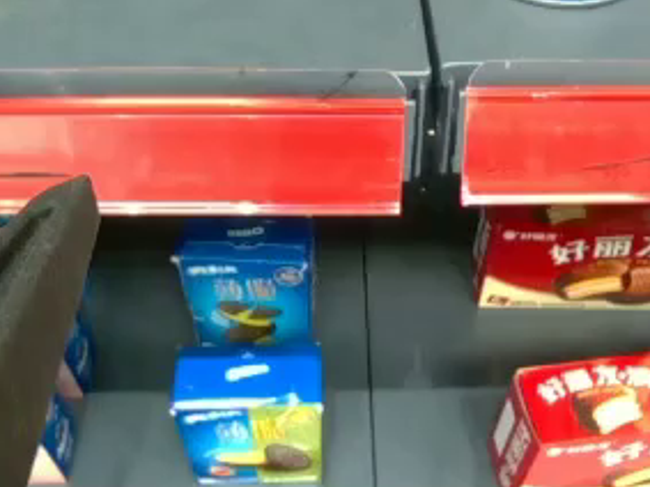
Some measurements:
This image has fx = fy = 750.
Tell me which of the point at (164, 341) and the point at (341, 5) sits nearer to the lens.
point at (341, 5)
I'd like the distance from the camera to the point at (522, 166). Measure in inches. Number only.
10.2
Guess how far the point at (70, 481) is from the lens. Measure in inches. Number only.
23.1
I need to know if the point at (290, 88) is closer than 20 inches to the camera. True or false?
true
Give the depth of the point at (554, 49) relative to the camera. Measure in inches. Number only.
10.1
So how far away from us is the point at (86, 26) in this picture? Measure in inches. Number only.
10.5
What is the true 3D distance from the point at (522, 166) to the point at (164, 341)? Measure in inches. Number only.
18.1
